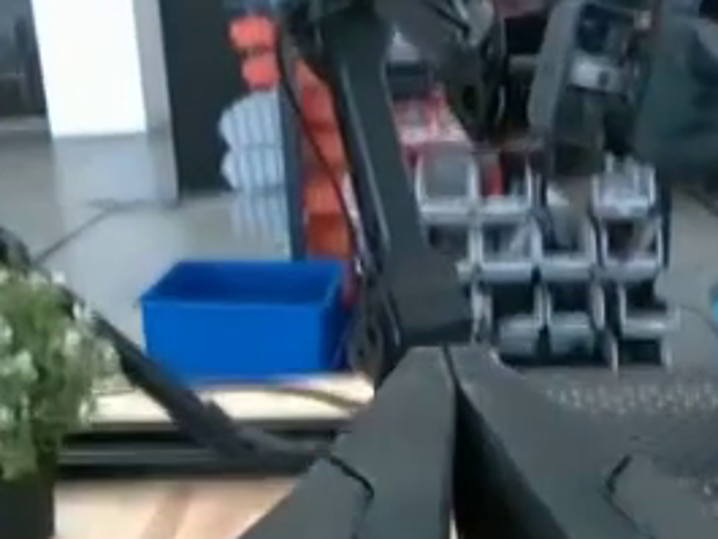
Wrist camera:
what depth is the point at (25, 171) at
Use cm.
502 centimeters
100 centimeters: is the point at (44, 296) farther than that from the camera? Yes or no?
No
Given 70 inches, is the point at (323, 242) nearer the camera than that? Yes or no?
No
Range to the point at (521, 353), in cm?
239 centimeters
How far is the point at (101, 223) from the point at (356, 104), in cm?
399 centimeters
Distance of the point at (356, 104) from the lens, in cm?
67 centimeters
